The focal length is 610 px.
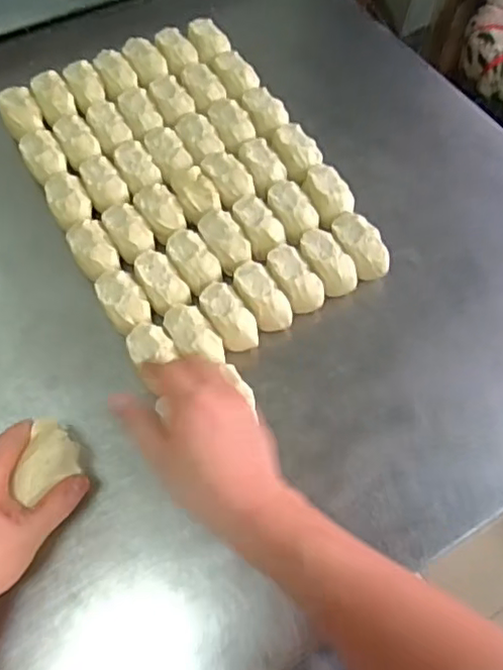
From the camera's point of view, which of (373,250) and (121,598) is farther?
(373,250)

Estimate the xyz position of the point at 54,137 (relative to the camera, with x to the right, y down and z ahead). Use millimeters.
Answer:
(-227, -227, 695)

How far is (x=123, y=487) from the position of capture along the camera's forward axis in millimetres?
545

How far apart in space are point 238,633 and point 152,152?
0.50 m

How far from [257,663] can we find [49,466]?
0.762ft

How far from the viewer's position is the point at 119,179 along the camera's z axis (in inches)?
26.47

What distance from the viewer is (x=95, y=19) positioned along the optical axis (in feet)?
2.78

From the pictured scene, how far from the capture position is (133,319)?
0.59 meters

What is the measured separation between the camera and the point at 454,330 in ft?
2.11

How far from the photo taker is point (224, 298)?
1.959ft

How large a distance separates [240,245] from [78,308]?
0.587 ft

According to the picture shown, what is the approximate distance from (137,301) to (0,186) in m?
0.25

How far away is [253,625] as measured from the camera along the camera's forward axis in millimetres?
497

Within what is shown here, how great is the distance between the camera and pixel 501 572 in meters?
1.04

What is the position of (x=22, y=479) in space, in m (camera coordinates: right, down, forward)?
(-0.184, 0.116, 0.476)

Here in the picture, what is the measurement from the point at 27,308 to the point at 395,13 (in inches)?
48.84

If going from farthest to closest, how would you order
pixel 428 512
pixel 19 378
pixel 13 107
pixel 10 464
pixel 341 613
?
1. pixel 13 107
2. pixel 19 378
3. pixel 428 512
4. pixel 10 464
5. pixel 341 613

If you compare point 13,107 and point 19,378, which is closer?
point 19,378

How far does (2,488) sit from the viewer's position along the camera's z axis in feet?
1.51

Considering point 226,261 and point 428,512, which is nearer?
point 428,512

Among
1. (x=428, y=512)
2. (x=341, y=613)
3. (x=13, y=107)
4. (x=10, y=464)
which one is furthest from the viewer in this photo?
(x=13, y=107)

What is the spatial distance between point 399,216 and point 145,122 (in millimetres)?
312

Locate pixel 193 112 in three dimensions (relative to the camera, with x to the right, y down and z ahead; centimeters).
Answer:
(-6.9, -26.1, 72.0)
